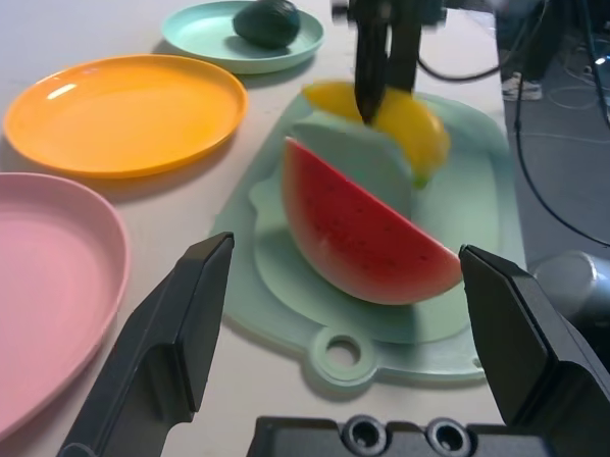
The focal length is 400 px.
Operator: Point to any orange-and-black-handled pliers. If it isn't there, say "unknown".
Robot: unknown
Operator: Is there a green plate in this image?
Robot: Yep
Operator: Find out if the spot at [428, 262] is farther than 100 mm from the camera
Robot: Yep
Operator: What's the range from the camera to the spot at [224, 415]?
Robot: 208 mm
